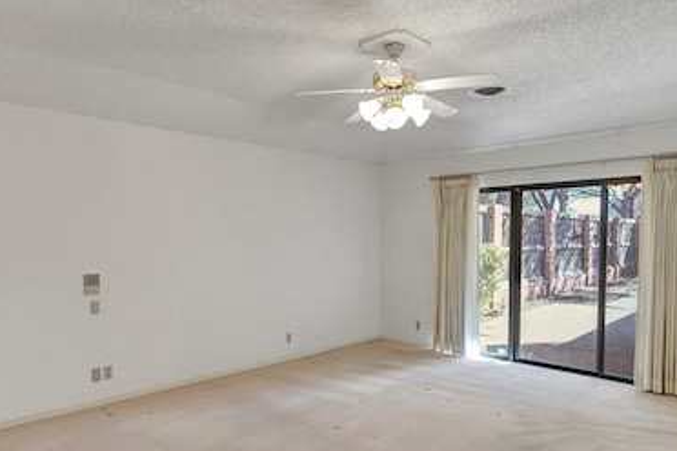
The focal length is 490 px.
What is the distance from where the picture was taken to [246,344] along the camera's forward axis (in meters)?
5.40

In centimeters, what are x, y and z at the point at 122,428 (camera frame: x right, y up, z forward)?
(-168, -159, 372)

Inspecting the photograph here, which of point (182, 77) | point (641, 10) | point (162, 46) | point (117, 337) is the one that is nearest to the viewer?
point (641, 10)

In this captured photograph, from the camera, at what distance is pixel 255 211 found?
5534mm

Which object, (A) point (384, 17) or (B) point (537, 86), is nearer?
(A) point (384, 17)

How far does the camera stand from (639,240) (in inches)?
189

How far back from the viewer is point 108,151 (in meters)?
4.38

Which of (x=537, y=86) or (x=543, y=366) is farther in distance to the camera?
(x=543, y=366)

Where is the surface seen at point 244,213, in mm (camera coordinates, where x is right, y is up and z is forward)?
(-1032, 113, 5424)

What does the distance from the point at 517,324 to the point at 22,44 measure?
5.31 metres

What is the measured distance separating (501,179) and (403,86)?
11.2ft

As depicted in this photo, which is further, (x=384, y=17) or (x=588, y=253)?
(x=588, y=253)

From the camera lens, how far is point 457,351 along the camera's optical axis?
6.03 meters

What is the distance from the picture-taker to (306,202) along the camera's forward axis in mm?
6100

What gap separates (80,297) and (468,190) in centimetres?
433

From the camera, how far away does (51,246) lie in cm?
402

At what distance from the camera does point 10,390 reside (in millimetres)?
3750

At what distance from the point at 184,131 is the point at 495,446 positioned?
3.93m

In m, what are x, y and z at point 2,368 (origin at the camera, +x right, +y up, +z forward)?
(-2.59, -1.11, 3.72)

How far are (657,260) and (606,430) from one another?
1.87 meters

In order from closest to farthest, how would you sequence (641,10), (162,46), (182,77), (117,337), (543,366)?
(641,10)
(162,46)
(182,77)
(117,337)
(543,366)

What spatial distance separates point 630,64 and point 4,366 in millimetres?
5001

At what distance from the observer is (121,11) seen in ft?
8.60
